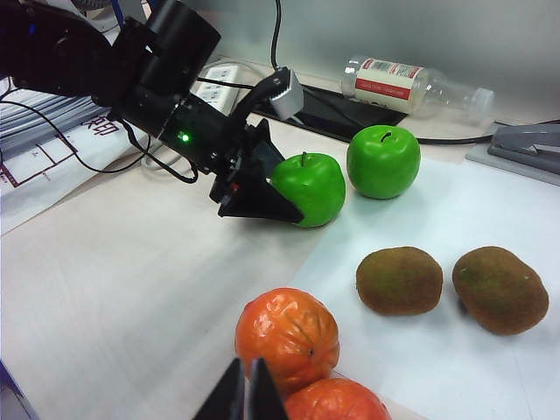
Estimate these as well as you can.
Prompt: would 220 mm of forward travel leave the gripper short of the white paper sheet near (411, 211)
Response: Yes

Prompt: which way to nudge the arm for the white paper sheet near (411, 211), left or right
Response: Right

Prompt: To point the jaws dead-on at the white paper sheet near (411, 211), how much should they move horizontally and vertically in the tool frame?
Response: Right: 141 mm and down: 149 mm

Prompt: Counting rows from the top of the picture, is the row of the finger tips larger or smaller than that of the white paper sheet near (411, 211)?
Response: Larger

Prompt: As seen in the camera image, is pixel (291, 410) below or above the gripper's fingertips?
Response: Below

